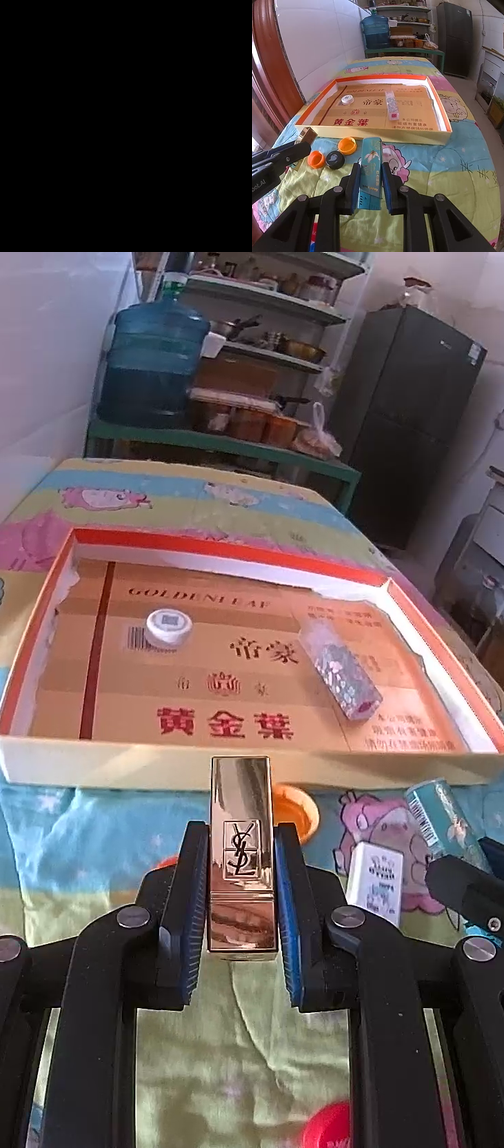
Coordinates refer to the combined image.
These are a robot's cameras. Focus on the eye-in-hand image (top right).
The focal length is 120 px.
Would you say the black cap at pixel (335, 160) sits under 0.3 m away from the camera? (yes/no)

yes

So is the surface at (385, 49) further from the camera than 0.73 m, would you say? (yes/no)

yes

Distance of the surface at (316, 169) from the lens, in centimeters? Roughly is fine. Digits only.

17

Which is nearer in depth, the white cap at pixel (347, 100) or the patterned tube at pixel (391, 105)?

patterned tube

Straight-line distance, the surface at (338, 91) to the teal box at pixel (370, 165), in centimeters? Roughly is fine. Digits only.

31

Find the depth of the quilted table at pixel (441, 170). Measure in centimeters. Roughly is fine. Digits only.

15

